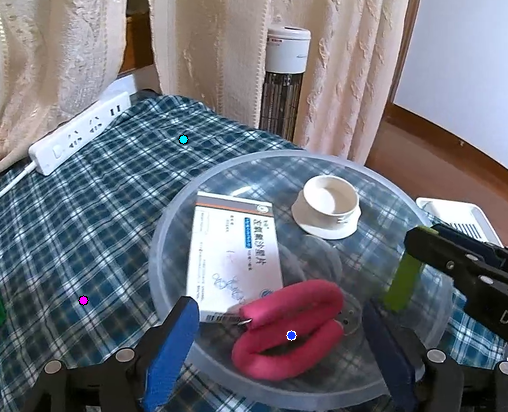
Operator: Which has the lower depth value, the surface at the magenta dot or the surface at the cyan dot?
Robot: the surface at the magenta dot
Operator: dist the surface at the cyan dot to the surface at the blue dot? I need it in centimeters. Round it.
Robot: roughly 28 centimetres
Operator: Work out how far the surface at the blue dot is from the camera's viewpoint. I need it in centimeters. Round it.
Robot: roughly 15 centimetres
